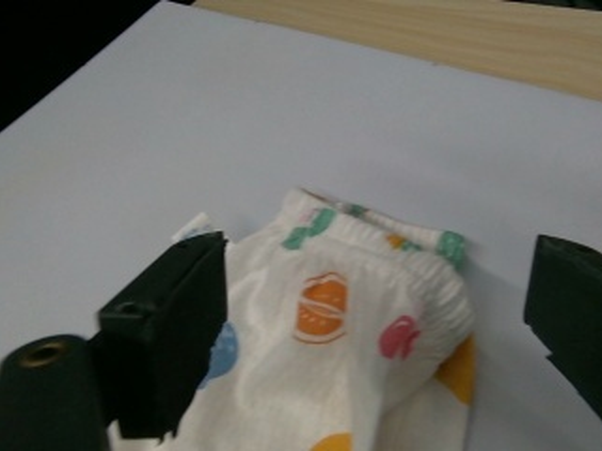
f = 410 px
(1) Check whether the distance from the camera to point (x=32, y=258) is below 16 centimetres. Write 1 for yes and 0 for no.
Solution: 0
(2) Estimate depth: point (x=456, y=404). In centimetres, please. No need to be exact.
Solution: 14
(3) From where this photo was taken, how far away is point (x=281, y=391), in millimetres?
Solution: 159
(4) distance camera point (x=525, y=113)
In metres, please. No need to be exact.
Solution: 0.20
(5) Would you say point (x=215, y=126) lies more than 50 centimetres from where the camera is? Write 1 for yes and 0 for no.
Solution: 0
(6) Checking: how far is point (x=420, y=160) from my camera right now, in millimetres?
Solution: 212
